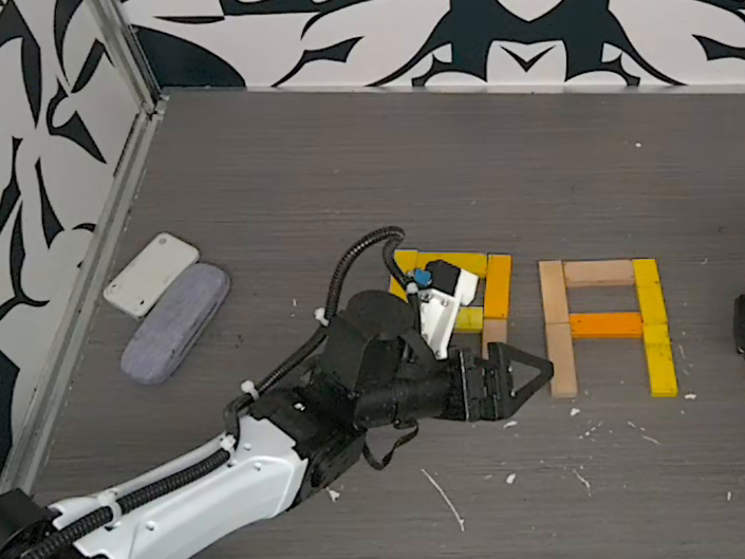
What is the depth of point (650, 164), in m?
1.177
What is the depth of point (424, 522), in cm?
84.2
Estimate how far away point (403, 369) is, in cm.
71.4
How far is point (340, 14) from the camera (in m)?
1.171
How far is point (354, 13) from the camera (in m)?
1.170
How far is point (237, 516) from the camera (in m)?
0.548
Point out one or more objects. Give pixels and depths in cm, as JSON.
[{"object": "natural wood block", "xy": [554, 271], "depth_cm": 101.6}, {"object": "orange block", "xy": [628, 325], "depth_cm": 97.1}, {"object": "amber orange block", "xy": [499, 272], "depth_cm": 102.4}, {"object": "purple grey pouch", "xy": [180, 322], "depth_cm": 94.6}, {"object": "white small device", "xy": [155, 269], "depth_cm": 100.2}]
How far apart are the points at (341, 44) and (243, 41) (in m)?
0.144
